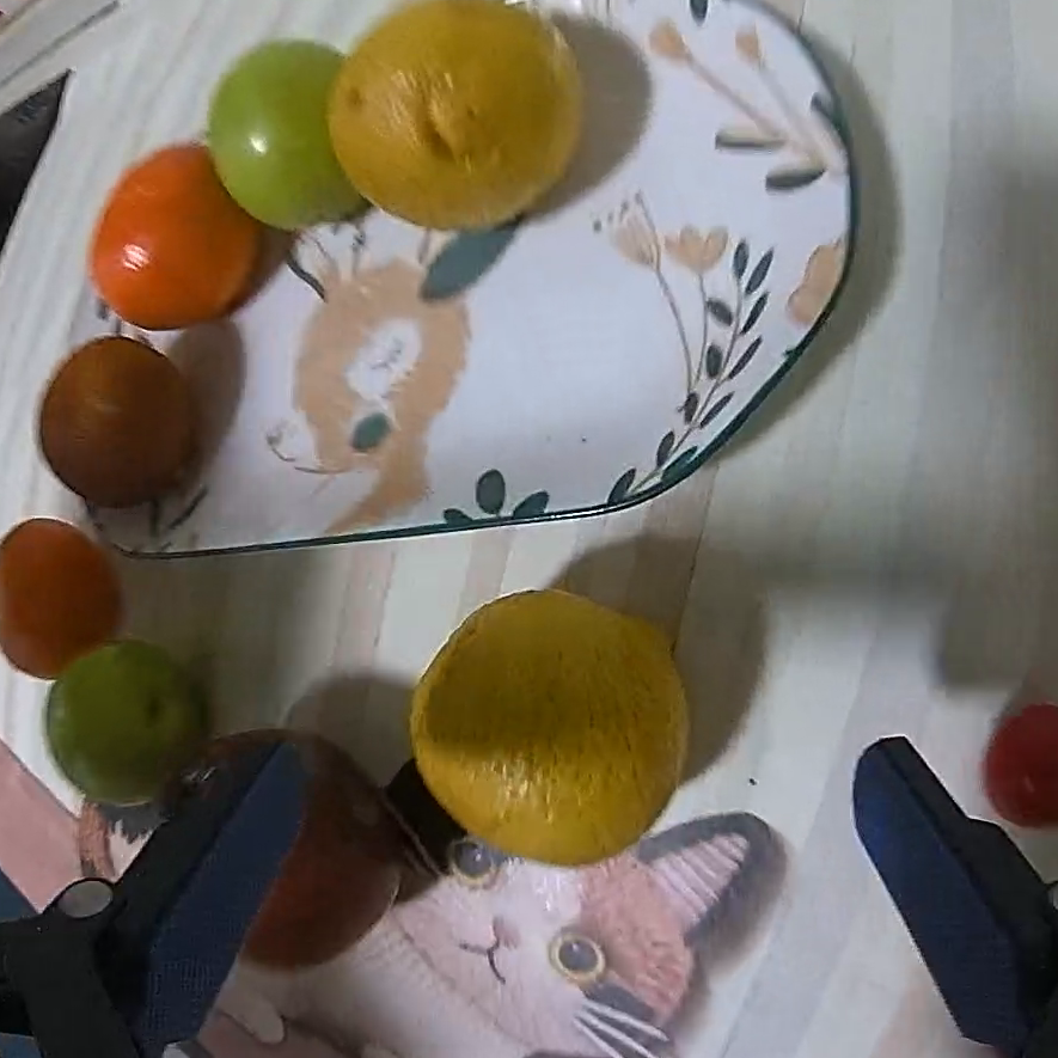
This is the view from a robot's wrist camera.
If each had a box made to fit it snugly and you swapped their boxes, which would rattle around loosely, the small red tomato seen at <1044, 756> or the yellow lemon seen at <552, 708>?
The small red tomato
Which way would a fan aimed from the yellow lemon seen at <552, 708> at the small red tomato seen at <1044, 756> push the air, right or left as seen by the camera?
Right
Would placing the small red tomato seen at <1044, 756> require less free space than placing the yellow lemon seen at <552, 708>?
Yes
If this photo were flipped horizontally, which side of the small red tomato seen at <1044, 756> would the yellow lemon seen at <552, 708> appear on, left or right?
Right
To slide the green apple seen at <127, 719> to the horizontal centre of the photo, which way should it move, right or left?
Right
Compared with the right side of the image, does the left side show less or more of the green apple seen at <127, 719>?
More
